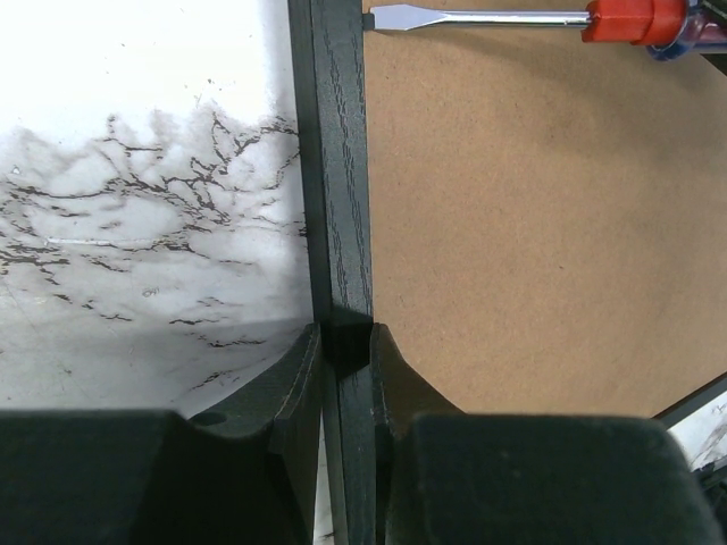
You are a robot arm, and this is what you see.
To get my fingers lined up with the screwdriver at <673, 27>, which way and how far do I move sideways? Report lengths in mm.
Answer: From here, 88 millimeters to the right.
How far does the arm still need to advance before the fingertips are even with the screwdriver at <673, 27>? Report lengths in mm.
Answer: 45 millimeters ahead.
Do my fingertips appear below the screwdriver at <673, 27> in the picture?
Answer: Yes.
